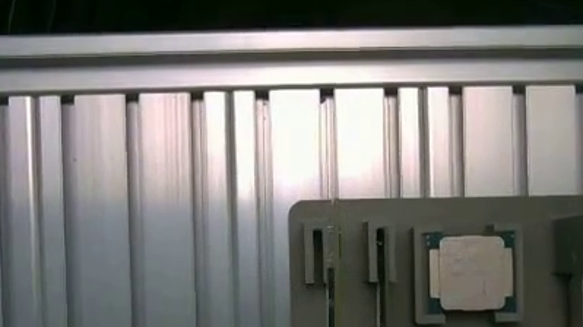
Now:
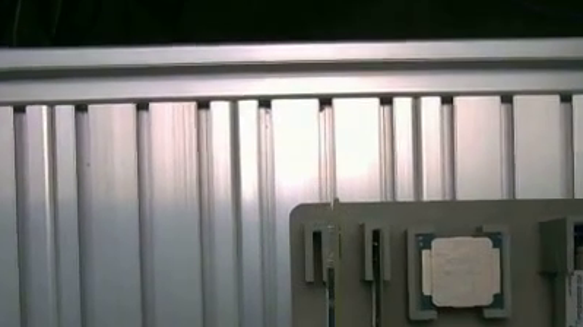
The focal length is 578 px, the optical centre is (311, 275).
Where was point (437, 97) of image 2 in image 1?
[445, 87]
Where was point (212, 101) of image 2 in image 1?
[206, 92]
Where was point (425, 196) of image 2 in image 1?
[433, 192]
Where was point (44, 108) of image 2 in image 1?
[28, 100]
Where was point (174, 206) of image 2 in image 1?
[166, 203]
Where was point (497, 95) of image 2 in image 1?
[509, 85]
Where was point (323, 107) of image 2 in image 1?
[324, 98]
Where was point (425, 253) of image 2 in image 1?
[433, 253]
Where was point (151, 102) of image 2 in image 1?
[141, 93]
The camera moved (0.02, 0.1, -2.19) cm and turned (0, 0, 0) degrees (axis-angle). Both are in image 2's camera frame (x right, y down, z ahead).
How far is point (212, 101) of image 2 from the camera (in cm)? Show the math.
In image 1: (206, 92)
Lens distortion: small
Without the rotation = (206, 92) rotated by (0, 0, 0) degrees = (206, 92)
Parallax in y = 92 - 101 = -9 px, too small to triangulate
Depth by eye ≈ 37.5 cm
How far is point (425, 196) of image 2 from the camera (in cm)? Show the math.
In image 1: (433, 192)
Lens distortion: small
Without the rotation = (433, 192) rotated by (0, 0, 0) degrees = (433, 192)
Parallax in x = 433 - 425 = 8 px, too small to triangulate
Depth by eye ≈ 37.4 cm
